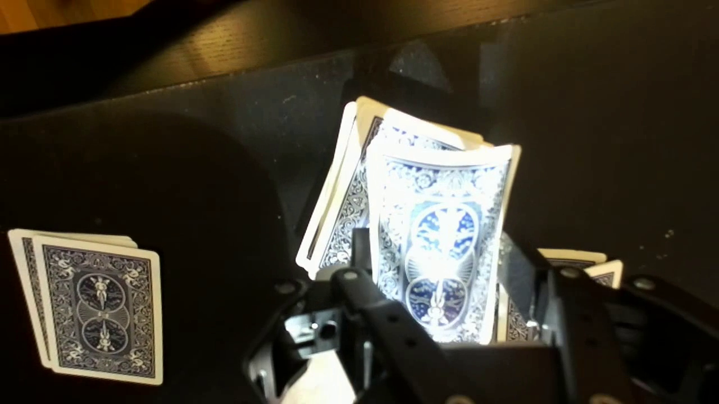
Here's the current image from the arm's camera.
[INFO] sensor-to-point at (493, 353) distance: 93 millimeters
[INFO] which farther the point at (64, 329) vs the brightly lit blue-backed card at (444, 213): the point at (64, 329)
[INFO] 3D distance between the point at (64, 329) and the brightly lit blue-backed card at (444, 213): 226 millimeters
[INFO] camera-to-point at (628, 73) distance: 175 millimeters
